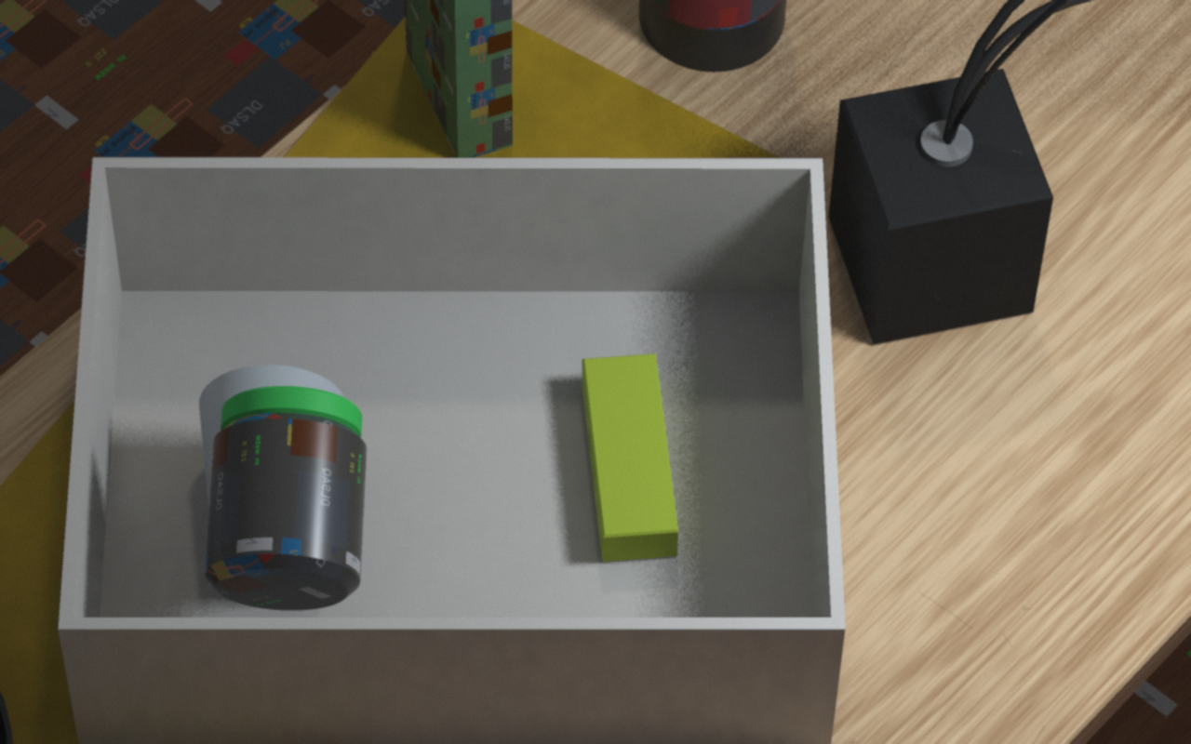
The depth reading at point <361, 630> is 2.14 m.
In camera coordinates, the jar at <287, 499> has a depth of 2.15 m.
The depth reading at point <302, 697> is 2.20 m.
